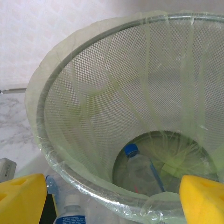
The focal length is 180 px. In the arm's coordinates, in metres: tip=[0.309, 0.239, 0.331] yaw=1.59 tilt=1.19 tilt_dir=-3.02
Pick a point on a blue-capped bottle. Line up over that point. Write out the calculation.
Blue-capped bottle: at (141, 170)
Where the gripper would land: (125, 203)
Error right in the image ≈ -0.012 m (measured in the arm's xy plane; from this camera angle, the point appears right of the landing spot)
Error up in the image ≈ 0.145 m
Image right, in the arm's axes = (cos(yaw), sin(yaw)) = (cos(1.59), sin(1.59)) = (-0.019, 1.000)
Image up, in the arm's axes = (-sin(yaw), cos(yaw)) = (-1.000, -0.019)
Move = error right · image right + error up · image up = -0.012 · (-0.019, 1.000) + 0.145 · (-1.000, -0.019) = (-0.145, -0.015) m
New position = tip + move = (0.309, 0.239) + (-0.145, -0.015) = (0.164, 0.224) m
Length of the move = √((-0.145)² + (-0.015)²) = 0.146 m
Already lined up (within 0.02 m)? 0.146 ≥ 0.02, so no
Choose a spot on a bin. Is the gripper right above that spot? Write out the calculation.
Bin: at (84, 93)
Where the gripper would land: (125, 203)
Error right in the image ≈ -0.068 m
Error up in the image ≈ 0.181 m
Image right, in the arm's axes = (cos(yaw), sin(yaw)) = (cos(1.59), sin(1.59)) = (-0.019, 1.000)
Image up, in the arm's axes = (-sin(yaw), cos(yaw)) = (-1.000, -0.019)
Move = error right · image right + error up · image up = -0.068 · (-0.019, 1.000) + 0.181 · (-1.000, -0.019) = (-0.180, -0.071) m
New position = tip + move = (0.309, 0.239) + (-0.180, -0.071) = (0.129, 0.168) m
Length of the move = √((-0.180)² + (-0.071)²) = 0.193 m
Lined up (within 0.02 m)? 0.193 ≥ 0.02, so no
